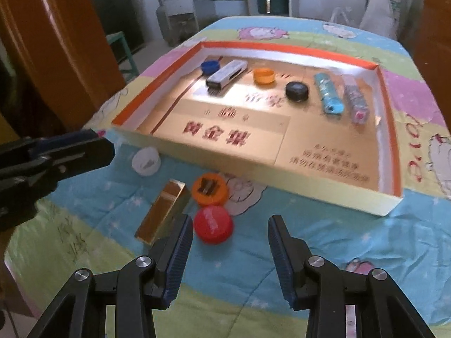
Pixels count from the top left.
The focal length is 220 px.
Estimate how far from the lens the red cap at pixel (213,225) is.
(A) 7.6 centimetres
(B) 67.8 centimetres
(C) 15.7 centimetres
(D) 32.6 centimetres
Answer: C
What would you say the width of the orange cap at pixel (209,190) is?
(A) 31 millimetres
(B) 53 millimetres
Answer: A
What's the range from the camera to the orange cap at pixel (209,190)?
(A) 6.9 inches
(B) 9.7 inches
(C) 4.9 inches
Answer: A
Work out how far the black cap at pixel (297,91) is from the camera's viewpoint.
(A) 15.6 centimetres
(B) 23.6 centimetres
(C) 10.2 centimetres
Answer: B
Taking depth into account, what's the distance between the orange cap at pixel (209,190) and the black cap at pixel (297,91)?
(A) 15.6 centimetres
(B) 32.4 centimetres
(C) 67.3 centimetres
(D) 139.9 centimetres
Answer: A
